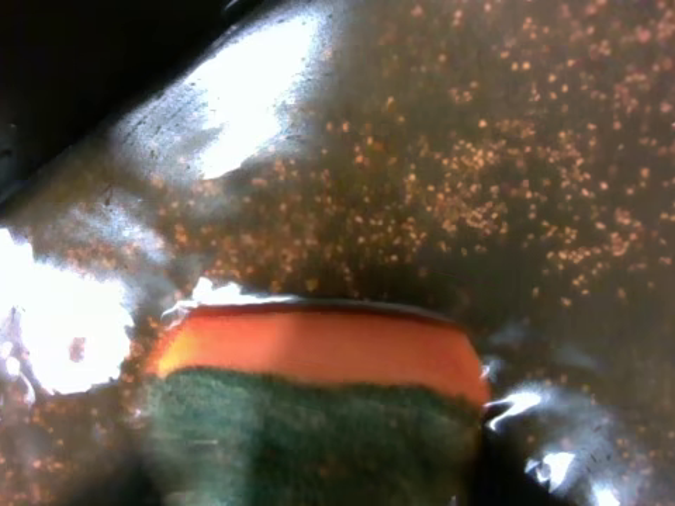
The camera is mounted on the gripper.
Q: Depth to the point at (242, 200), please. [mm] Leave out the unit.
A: 86
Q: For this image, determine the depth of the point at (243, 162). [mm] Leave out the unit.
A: 85
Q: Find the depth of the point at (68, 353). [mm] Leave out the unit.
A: 95
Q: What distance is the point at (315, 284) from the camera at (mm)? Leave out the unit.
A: 88
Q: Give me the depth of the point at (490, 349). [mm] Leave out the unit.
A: 93
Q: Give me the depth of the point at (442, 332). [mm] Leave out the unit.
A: 85
